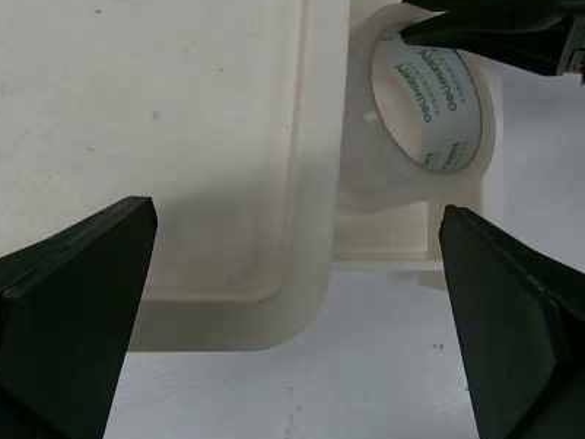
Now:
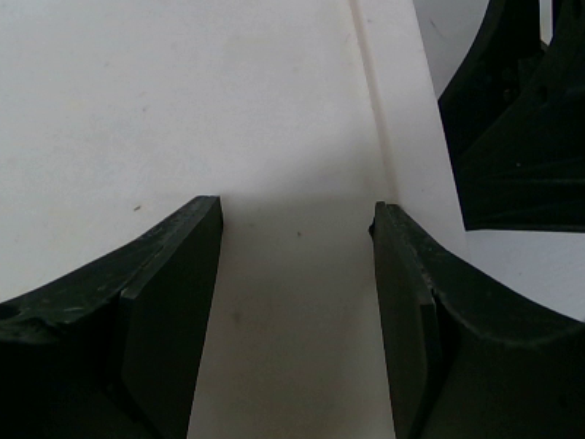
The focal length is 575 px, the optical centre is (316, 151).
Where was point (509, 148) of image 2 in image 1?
moved
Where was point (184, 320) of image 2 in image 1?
on the gripper
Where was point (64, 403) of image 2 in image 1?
on the gripper
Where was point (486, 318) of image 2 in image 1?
on the gripper
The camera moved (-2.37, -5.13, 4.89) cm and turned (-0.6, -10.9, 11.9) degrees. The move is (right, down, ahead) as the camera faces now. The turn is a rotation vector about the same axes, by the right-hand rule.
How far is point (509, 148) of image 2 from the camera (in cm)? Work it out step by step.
Match in image 1: it moved, so can't triangulate
Estimated depth ≈ 21.2 cm
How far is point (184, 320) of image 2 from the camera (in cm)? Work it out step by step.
Match in image 1: it moves with the camera, so can't triangulate
Estimated depth ≈ 11.6 cm
